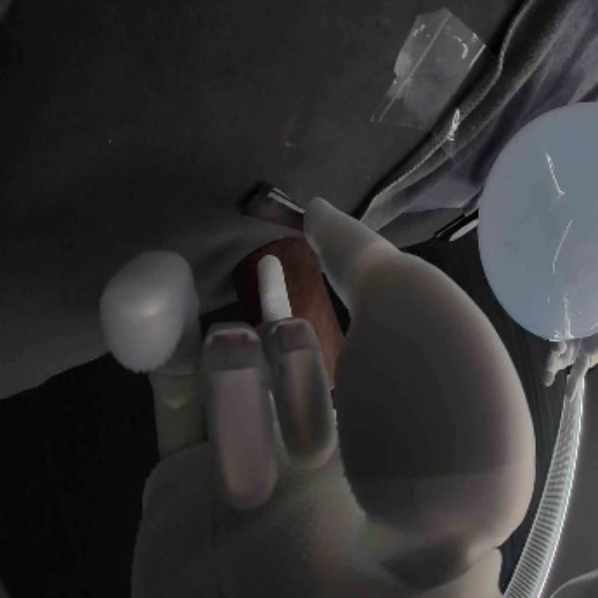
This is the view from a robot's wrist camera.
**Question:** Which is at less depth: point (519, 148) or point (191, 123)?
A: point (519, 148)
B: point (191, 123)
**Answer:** B

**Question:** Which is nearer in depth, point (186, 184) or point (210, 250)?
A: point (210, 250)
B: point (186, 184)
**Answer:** B

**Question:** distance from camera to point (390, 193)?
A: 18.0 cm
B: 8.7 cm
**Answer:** A

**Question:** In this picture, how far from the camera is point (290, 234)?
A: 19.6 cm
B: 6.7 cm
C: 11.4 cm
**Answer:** A

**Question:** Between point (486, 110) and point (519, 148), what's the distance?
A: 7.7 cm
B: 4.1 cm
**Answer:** A

